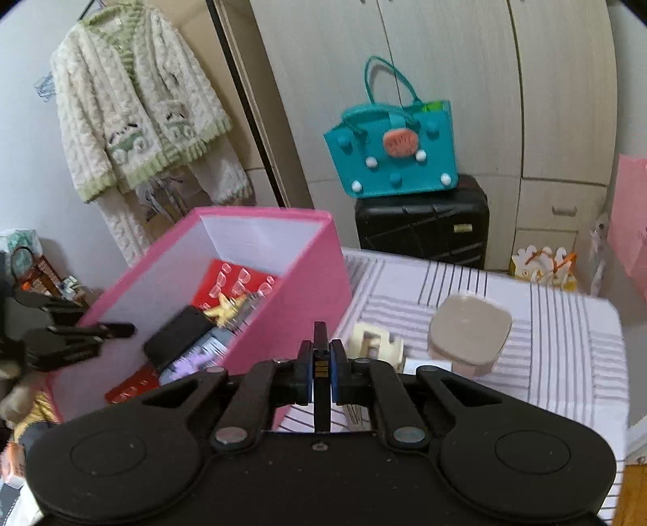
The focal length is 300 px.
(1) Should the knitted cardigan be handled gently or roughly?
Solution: Gently
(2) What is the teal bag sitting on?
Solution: The teal bag is on top of a black case.
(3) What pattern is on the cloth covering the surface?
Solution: Striped
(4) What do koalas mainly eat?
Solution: Koalas mainly eat eucalyptus leaves.
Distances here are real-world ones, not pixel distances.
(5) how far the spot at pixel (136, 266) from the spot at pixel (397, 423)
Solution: 13.2 inches.
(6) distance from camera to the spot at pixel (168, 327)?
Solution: 13.3 inches.
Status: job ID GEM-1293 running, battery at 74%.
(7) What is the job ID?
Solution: GEM-1293
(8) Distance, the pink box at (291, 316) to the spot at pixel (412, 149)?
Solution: 21.9 inches.
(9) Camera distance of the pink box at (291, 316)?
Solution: 9.2 inches.
